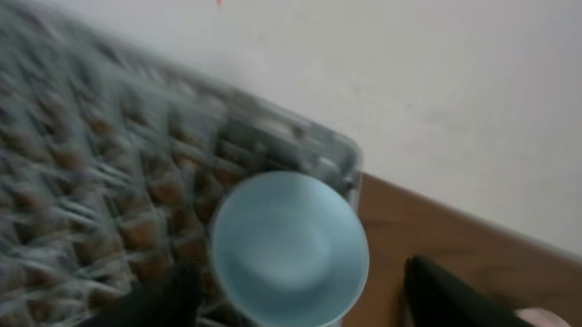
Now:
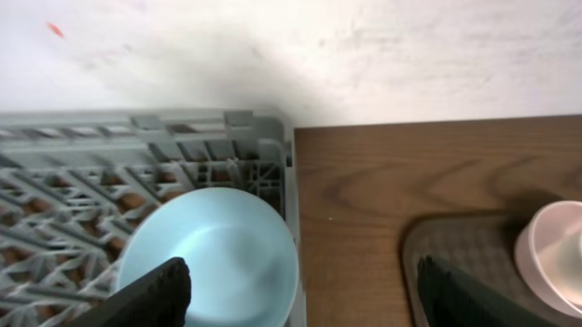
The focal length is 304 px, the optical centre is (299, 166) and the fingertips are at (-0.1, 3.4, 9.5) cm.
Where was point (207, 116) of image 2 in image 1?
[298, 120]
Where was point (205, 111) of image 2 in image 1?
[296, 115]
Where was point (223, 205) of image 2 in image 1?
[308, 196]
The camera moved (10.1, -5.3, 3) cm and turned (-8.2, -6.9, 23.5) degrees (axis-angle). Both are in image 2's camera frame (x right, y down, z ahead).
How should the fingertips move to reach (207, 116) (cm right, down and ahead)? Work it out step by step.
In image 1: (298, 120)
Lens distortion: small
Without the rotation = (298, 120) rotated by (8.2, 6.9, -23.5) degrees = (306, 72)
Parallax in x = 306 − 207 = 99 px
Pixels from centre = 306 − 299 = 7 px
Depth = (focal length × move right − pixels from centre × move ahead) ÷ parallax = (304 × 10.1 − 7 × 3) ÷ 99 = (3070.4 − 21) ÷ 99 = 3049.4 ÷ 99 = 30.8 cm
Right of the camera = (x − centre x) × depth ÷ focal length = (207 − 299) × 30.8 ÷ 304 = -9.3 cm
Down from the camera = (y − centre y) × depth ÷ focal length = (116 − 166) × 30.8 ÷ 304 = -5.1 cm
From the fingertips = (right, down, depth) − fingertips = (-9.3, -5.1, 30.8) − (-0.1, 3.4, 9.5) = (-9.2, -8.5, 21.3) cm
Would the fingertips close on that exact spot? no
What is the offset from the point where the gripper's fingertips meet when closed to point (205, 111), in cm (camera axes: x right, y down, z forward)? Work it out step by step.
In image 1: (296, 115)
Lens distortion: small
Without the rotation = (296, 115) rotated by (8.2, 6.9, -23.5) degrees = (302, 68)
Parallax in x = 302 − 205 = 97 px
Pixels from centre = 302 − 299 = 3 px
Depth = (focal length × move right − pixels from centre × move ahead) ÷ parallax = (304 × 10.1 − 3 × 3) ÷ 97 = (3070.4 − 9) ÷ 97 = 3061.4 ÷ 97 = 31.6 cm
Right of the camera = (x − centre x) × depth ÷ focal length = (205 − 299) × 31.6 ÷ 304 = -9.8 cm
Down from the camera = (y − centre y) × depth ÷ focal length = (111 − 166) × 31.6 ÷ 304 = -5.7 cm
From the fingertips = (right, down, depth) − fingertips = (-9.8, -5.7, 31.6) − (-0.1, 3.4, 9.5) = (-9.7, -9.1, 22.1) cm
Would the fingertips close on that exact spot? no
